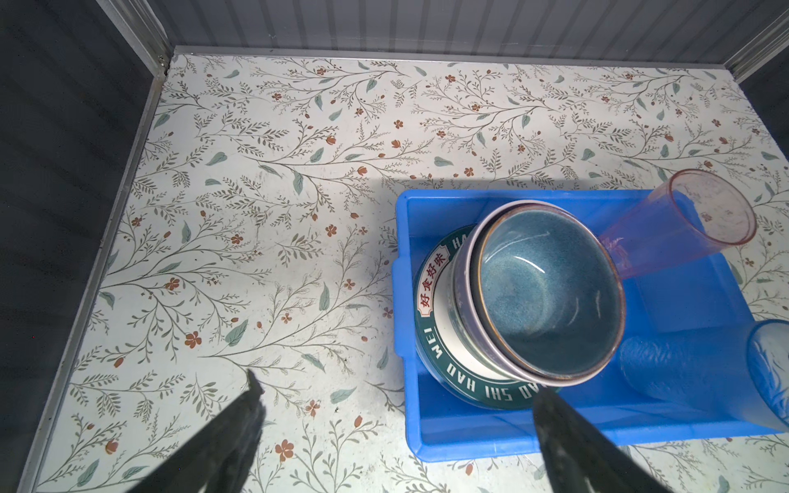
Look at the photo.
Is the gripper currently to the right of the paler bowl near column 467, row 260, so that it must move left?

no

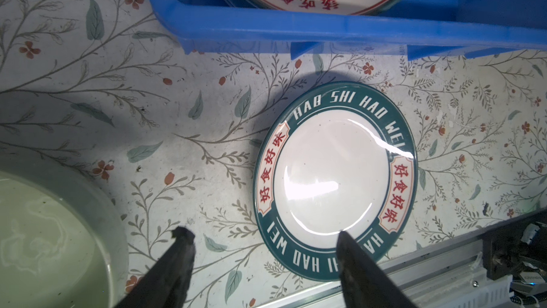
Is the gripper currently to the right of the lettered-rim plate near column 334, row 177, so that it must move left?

no

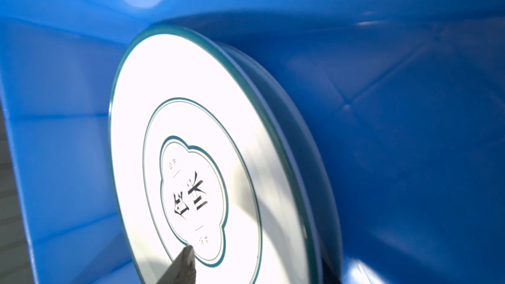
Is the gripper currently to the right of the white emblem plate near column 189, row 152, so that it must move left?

yes

